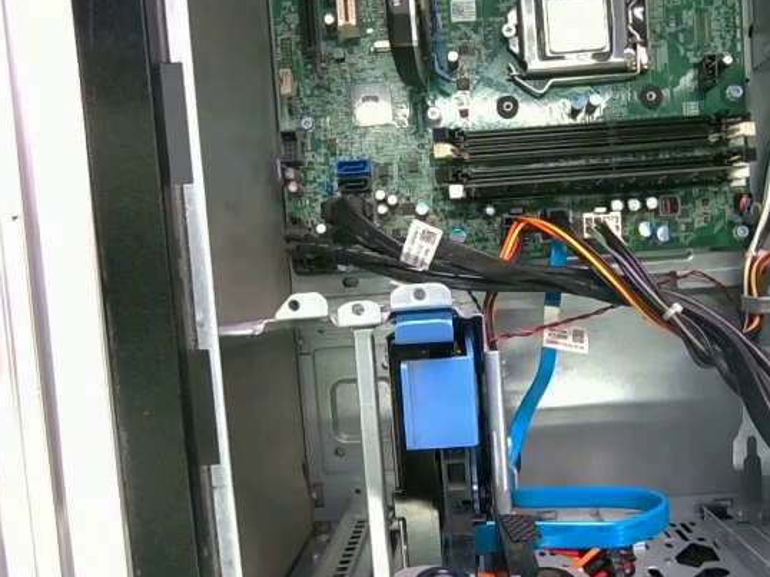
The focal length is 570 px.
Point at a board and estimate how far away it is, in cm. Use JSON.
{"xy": [691, 6], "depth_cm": 29.5}
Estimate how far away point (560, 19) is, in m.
0.29
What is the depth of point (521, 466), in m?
0.33
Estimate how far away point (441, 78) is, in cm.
29.1
